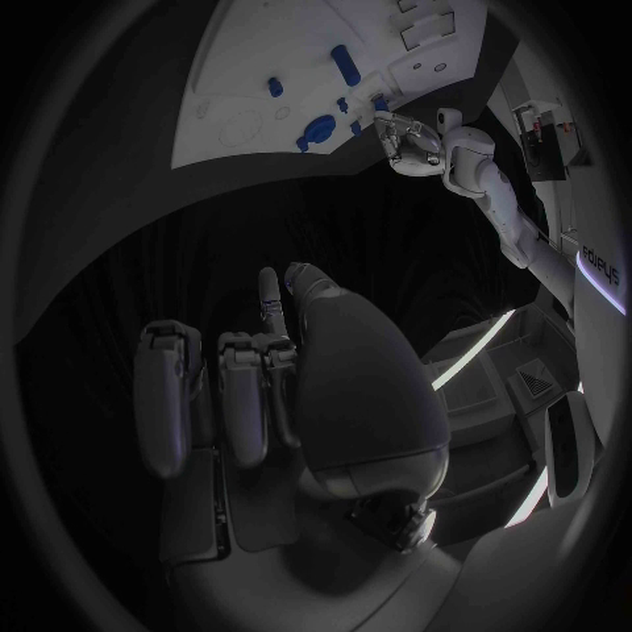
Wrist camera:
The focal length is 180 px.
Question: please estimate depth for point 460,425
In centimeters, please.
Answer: roughly 162.1 cm

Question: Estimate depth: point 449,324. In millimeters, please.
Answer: roughly 1153 mm

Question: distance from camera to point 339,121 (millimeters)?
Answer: roughly 268 mm

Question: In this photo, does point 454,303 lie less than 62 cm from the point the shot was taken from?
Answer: no

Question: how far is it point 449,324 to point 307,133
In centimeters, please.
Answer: roughly 144.8 cm

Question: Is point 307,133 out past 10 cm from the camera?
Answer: yes

